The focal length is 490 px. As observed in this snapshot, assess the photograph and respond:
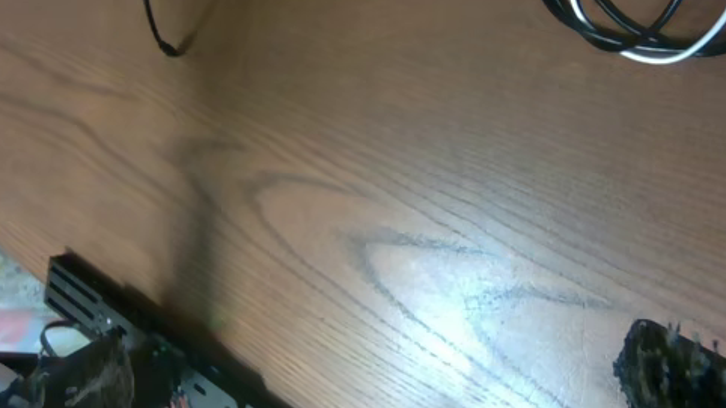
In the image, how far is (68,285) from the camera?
530mm

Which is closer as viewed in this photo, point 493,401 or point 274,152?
point 493,401

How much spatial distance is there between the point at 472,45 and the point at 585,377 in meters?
0.223

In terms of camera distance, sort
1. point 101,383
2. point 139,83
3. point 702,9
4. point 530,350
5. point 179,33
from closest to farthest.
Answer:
point 101,383, point 702,9, point 530,350, point 179,33, point 139,83

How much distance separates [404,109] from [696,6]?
0.580 ft

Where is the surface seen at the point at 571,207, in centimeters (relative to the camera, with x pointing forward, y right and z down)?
(29.9, 12.8, 0.2)

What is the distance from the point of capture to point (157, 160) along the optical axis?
0.471 m

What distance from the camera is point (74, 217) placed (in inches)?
21.54

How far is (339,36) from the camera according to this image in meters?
0.364

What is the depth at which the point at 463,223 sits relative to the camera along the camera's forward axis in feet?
1.093

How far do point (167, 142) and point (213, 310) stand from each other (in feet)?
0.541

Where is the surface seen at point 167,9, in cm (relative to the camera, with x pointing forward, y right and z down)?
(44.5, -17.9, -17.9)

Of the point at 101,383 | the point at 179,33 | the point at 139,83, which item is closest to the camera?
the point at 101,383

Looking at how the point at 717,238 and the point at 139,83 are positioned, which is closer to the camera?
the point at 717,238

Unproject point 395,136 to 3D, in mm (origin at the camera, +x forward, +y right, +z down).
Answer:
(350, 23, -49)

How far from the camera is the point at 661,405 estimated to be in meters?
0.083

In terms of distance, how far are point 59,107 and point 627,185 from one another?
563 millimetres

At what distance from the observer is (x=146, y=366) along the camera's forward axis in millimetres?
434

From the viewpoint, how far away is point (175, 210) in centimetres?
46.7

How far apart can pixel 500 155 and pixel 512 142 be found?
1.1 cm

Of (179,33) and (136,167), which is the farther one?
(136,167)

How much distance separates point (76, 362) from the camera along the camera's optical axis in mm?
80

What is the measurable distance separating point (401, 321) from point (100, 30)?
418mm
